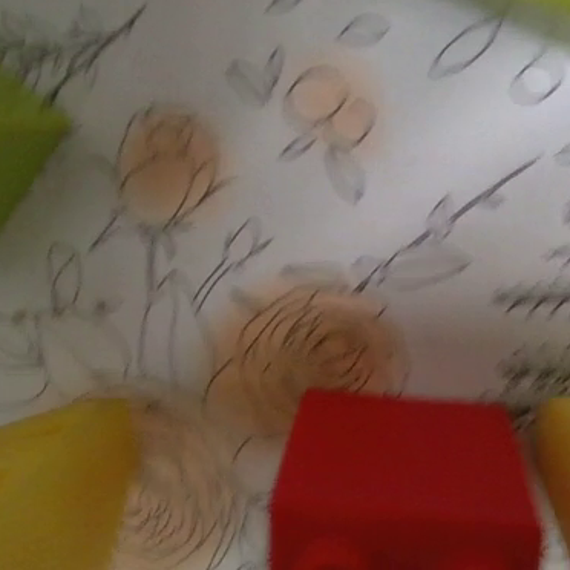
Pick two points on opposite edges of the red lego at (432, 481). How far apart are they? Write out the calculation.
Actual span: about 3.1 cm
Edge pixels: (276, 481), (527, 481)
Apparent span = 527 - 276 = 251 px
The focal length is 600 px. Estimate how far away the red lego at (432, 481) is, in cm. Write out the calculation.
Distance from the camera = focal length * actual span / apparent span = 600 * 3.1 / 251 = 7.4 cm
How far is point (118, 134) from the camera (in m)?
0.093
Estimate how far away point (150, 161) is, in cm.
9.3
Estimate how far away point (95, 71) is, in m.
0.092
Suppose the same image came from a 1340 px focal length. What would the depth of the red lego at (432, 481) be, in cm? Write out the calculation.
Distance from the camera = focal length * actual span / apparent span = 1340 * 3.1 / 251 = 16.5 cm
